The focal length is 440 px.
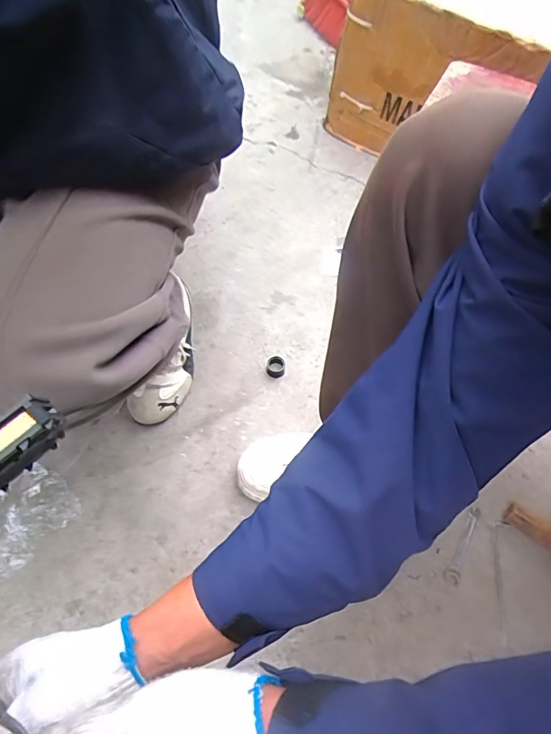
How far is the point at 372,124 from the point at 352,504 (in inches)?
36.77

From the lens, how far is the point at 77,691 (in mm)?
287

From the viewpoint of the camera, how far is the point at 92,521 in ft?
2.141

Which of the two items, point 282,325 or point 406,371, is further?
point 282,325

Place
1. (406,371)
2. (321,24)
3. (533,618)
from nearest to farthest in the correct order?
1. (406,371)
2. (533,618)
3. (321,24)

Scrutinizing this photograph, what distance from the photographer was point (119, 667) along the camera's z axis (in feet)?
0.977

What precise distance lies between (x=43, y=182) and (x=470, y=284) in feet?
1.371

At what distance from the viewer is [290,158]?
101.1 cm

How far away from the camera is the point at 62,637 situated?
32.2 centimetres

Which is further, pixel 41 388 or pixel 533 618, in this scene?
pixel 533 618

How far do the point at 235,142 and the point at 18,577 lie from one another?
0.637m

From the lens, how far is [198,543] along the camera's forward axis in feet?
2.120

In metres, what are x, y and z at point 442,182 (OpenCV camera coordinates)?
(0.102, -0.113, 0.271)

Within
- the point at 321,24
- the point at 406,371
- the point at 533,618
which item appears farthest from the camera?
the point at 321,24

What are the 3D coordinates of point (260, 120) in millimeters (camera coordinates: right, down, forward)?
(-34, -574, 1034)

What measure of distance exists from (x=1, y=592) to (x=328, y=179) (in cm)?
97.1

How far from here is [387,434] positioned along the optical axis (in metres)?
0.287

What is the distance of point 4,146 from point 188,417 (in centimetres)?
45.5

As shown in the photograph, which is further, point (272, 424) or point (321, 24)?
point (321, 24)

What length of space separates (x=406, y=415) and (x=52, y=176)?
404mm

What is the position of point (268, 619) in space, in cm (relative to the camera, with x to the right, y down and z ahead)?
(-0.5, 17.8, 31.2)

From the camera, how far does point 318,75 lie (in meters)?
1.174

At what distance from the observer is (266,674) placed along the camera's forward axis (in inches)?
9.57
